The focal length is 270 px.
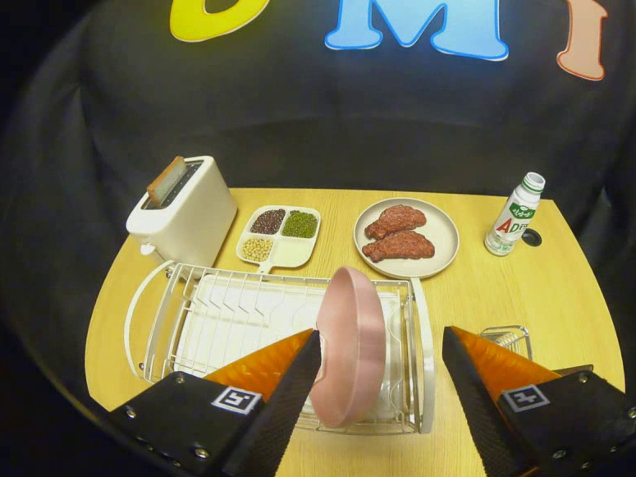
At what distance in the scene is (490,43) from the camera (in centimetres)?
29.7

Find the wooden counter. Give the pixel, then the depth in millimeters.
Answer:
(524, 291), 373 millimeters

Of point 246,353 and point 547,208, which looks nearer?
point 246,353

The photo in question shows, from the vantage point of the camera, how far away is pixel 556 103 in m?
0.337

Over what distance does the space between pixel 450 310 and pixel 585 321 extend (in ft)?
0.936

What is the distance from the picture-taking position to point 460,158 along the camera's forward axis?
52.8 cm

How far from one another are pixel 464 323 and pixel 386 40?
23.86 inches

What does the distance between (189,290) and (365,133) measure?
20.60 inches

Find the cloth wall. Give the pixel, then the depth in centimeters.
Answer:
(378, 116), 50.4 centimeters

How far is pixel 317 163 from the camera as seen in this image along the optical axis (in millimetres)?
633

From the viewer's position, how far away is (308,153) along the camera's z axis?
61.6 cm

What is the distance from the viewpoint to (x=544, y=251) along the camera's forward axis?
41.9cm

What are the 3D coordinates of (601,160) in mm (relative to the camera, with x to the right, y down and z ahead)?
(775, -253, 398)

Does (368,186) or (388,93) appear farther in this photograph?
(368,186)

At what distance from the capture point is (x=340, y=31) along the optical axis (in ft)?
1.208

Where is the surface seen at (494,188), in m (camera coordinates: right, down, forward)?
(0.442, -0.147, 0.566)

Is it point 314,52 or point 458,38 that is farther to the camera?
point 314,52

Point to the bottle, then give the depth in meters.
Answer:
[516, 216], 0.354 meters

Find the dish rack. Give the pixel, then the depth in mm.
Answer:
[180,314], 432 mm

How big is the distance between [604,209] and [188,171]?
1.148 metres

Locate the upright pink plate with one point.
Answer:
(352,343)

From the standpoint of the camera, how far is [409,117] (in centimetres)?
48.6
